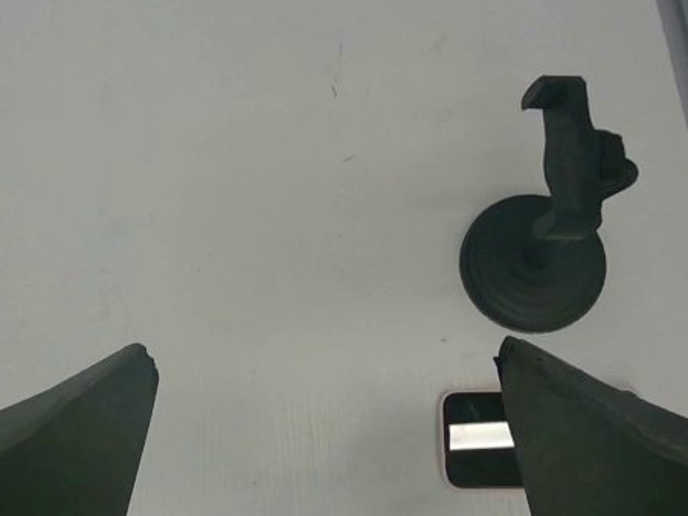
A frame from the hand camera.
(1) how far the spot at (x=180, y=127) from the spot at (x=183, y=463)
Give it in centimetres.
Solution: 28.9
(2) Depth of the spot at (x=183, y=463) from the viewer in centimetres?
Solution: 45.9
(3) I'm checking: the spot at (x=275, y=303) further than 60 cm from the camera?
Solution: No.
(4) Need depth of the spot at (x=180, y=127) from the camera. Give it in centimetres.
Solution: 53.5
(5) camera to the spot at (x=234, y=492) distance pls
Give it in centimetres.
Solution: 45.0
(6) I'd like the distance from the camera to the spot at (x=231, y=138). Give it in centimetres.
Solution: 52.7
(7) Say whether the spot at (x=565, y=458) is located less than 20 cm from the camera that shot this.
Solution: Yes.
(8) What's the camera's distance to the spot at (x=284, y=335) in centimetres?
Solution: 47.8
